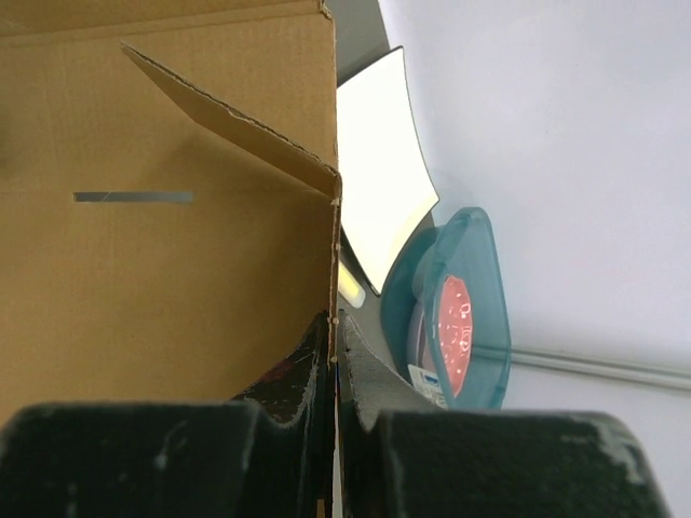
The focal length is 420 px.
(1) what is distance of pixel (390, 226) to the camera
Measure in centimetres.
Solution: 51.0 centimetres.
(2) Which is nearer to us in this shot, pixel (308, 248) or pixel (368, 343)?
Solution: Pixel (308, 248).
(3) Compare the depth of pixel (127, 468) and pixel (446, 387). Which is farther?
Solution: Pixel (446, 387).
(4) Find which of pixel (540, 90) and pixel (639, 40) lies farther from the camera.
Solution: Pixel (540, 90).
(5) Measure pixel (639, 40) to pixel (446, 387), straight line. Measure in centimetres.
Solution: 42.6 centimetres.
(6) Measure pixel (127, 468) to pixel (540, 90), straight line. Measure in centimetres.
Solution: 58.0 centimetres.
(7) Next, the distance between pixel (308, 248) and pixel (390, 226). Measure in centimetres.
Solution: 35.9 centimetres.
